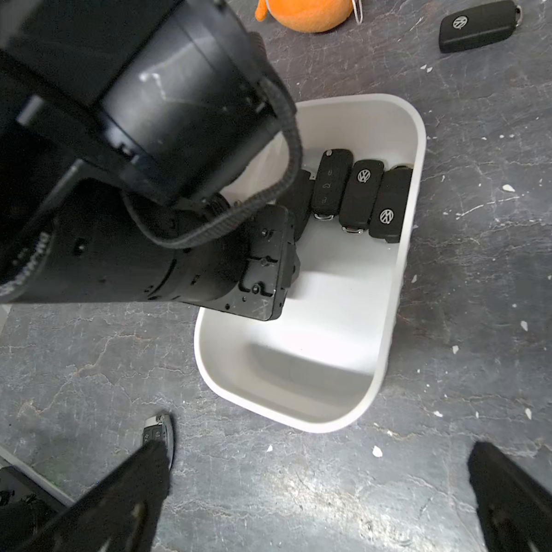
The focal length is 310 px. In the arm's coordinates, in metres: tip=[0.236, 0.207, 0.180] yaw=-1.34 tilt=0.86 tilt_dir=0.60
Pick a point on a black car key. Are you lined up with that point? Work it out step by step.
Black car key: pixel (485, 24)
Where the gripper would land if it went straight down: (408, 414)
Offset right in the image ≈ 0.098 m
Offset up in the image ≈ 0.313 m
Image right, in the arm's axes = (cos(yaw), sin(yaw)) = (cos(-1.34), sin(-1.34)) = (0.229, -0.973)
Image up, in the arm's axes = (-sin(yaw), cos(yaw)) = (0.973, 0.229)
Move = offset right × image right + offset up × image up = 0.098 × (0.229, -0.973) + 0.313 × (0.973, 0.229) = (0.327, -0.024) m
Target = tip + move = (0.236, 0.207) + (0.327, -0.024) = (0.563, 0.183) m
Length of the move = √(0.327² + (-0.024)²) = 0.328 m
Lined up (within 0.02 m)? 0.328 ≥ 0.02, so no
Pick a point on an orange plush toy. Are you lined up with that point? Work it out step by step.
Orange plush toy: pixel (303, 20)
Where the gripper would land if it went straight down: (408, 414)
Offset right in the image ≈ -0.073 m
Offset up in the image ≈ 0.373 m
Image right, in the arm's axes = (cos(yaw), sin(yaw)) = (cos(-1.34), sin(-1.34)) = (0.229, -0.973)
Image up, in the arm's axes = (-sin(yaw), cos(yaw)) = (0.973, 0.229)
Move = offset right × image right + offset up × image up = -0.073 × (0.229, -0.973) + 0.373 × (0.973, 0.229) = (0.346, 0.156) m
Target = tip + move = (0.236, 0.207) + (0.346, 0.156) = (0.582, 0.363) m
Length of the move = √(0.346² + 0.156²) = 0.380 m
Lined up (within 0.02 m)? 0.380 ≥ 0.02, so no
